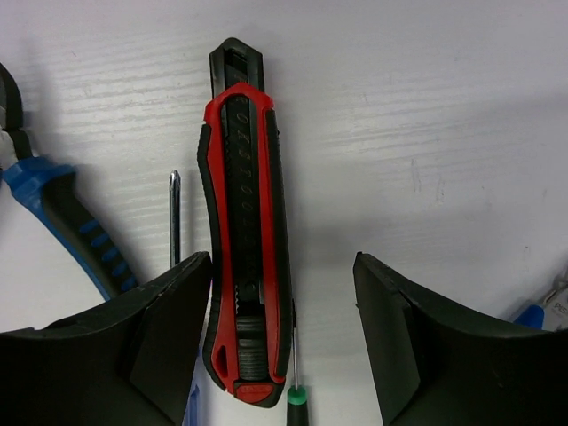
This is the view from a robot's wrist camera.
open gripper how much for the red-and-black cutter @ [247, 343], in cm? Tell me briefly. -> Somewhere near 3.0 cm.
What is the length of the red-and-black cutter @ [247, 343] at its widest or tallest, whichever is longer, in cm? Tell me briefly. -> I'd guess 15.3 cm.
